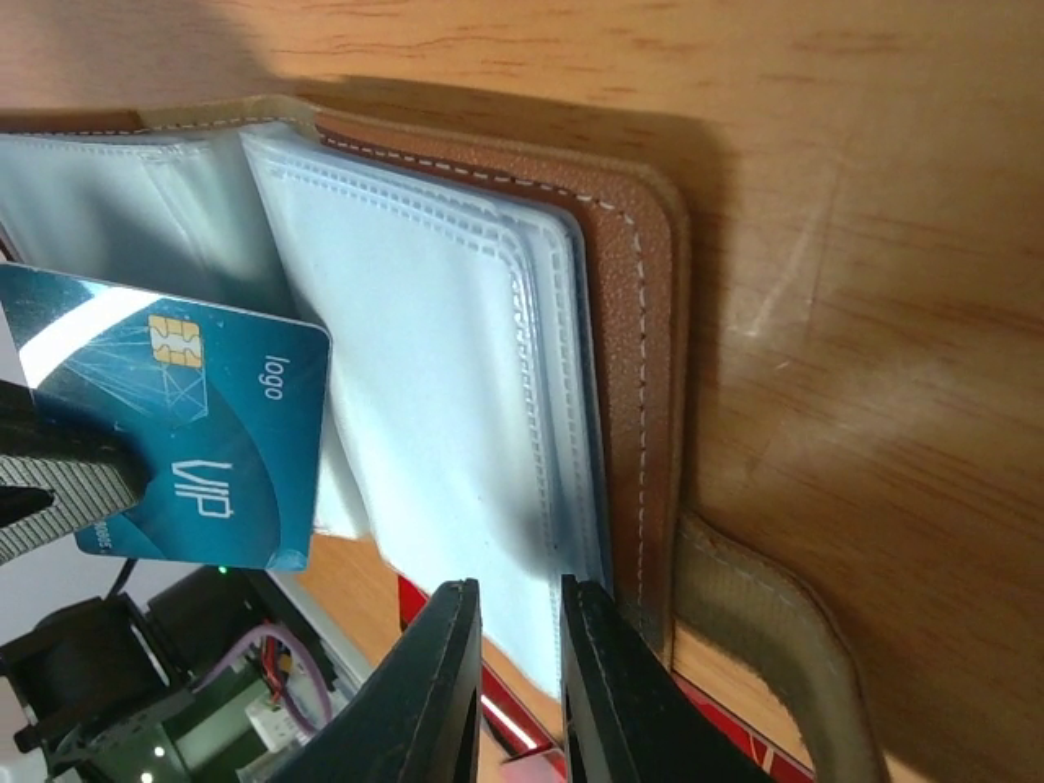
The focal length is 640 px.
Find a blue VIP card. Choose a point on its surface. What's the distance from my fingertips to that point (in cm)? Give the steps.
Where the fingertips would meet: pixel (521, 614), depth ≈ 9.5 cm
Blue VIP card: pixel (212, 390), depth ≈ 12.2 cm
Ahead = object depth - fingertip depth = 12.2 - 9.5 = 2.7 cm
Right of the fingertips ≈ -5.9 cm
Down from the fingertips ≈ -3.3 cm
Straight-line distance = sqrt(ahead^2 + right^2 + down^2) = sqrt(2.7^2 + (-5.9)^2 + (-3.3)^2) = 7.3 cm
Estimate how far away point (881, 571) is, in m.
0.061
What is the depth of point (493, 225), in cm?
6.4
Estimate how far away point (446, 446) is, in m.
0.098
